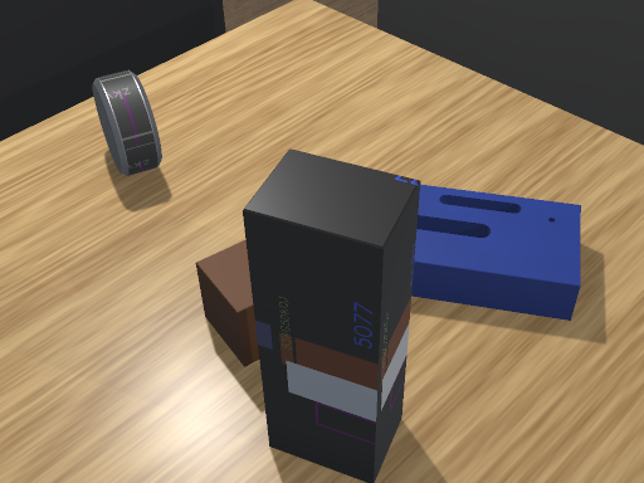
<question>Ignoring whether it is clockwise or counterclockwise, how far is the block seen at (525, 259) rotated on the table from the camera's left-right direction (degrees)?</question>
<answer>13</answer>
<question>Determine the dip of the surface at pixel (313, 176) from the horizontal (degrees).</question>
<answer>0</answer>
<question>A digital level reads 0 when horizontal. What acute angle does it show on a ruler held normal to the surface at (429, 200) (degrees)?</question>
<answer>90</answer>
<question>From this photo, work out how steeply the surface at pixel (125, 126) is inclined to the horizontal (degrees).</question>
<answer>59</answer>
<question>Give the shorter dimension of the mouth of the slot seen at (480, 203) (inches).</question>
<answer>0.5</answer>
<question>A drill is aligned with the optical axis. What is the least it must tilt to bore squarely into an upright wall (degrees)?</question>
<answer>43</answer>
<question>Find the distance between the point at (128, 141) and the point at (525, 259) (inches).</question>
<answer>12.7</answer>
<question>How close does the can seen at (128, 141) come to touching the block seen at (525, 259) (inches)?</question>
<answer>6.7</answer>
